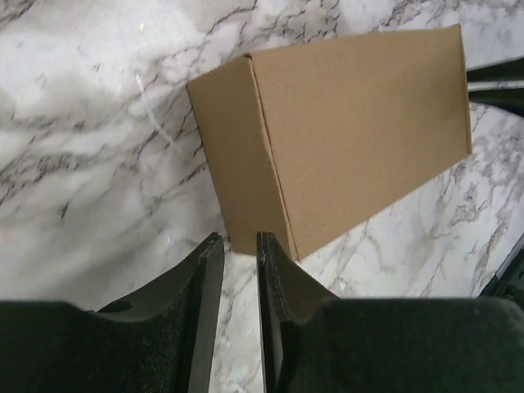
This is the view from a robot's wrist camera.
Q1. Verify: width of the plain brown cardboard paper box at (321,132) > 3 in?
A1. yes

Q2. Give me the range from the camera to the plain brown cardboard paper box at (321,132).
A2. approx. 6.4 in

